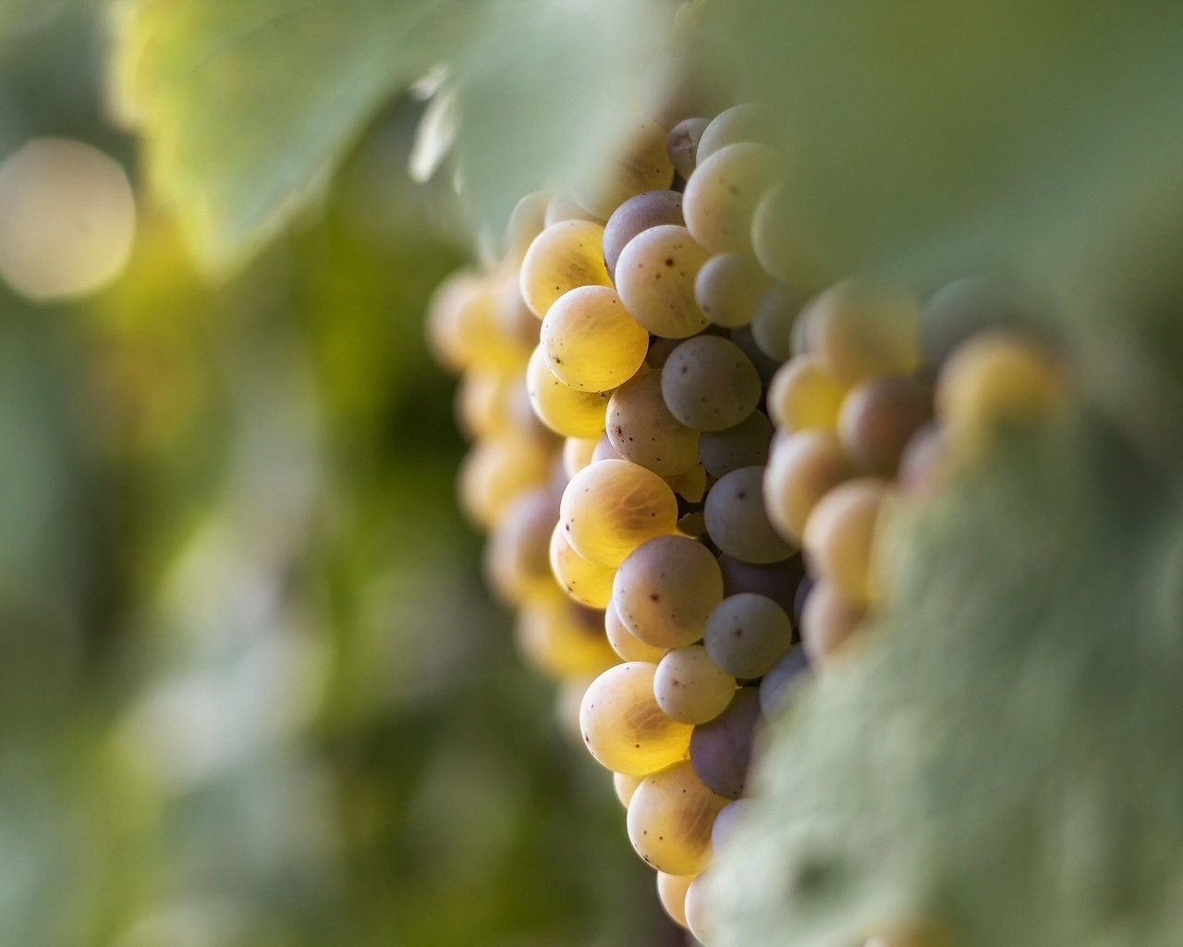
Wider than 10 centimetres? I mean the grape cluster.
no
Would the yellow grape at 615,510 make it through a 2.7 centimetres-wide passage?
yes
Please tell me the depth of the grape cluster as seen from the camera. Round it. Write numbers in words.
twenty-four centimetres
